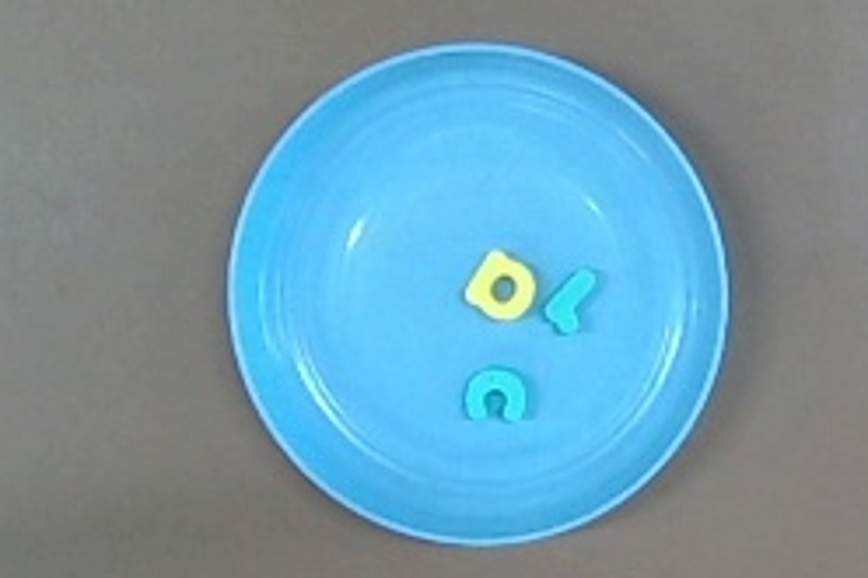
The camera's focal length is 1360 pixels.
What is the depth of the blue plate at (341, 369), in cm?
53.9
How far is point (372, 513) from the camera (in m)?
0.55
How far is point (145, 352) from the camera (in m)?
0.57
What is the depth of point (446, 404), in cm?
55.9
